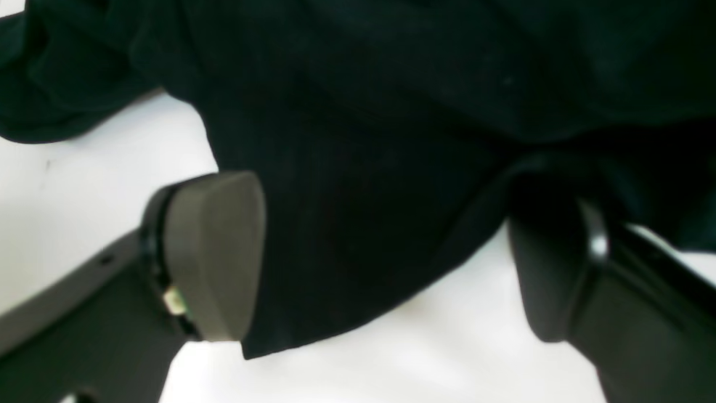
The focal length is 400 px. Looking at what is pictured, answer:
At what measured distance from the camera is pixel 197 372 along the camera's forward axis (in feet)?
0.653

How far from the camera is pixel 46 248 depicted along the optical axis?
313mm

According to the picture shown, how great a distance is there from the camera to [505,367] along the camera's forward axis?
4.73 inches

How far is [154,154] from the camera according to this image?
0.240 m

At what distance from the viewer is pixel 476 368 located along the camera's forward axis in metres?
0.125

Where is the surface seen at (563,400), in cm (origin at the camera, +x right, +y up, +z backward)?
(6.0, -5.8, -11.0)

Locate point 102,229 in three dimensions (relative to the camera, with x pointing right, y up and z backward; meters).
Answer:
(-0.165, -0.018, -0.268)

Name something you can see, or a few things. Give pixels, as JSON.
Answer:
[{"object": "t-shirt", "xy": [389, 105]}]

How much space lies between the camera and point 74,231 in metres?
0.291

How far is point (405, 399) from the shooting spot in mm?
137

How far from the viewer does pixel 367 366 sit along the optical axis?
0.478 ft
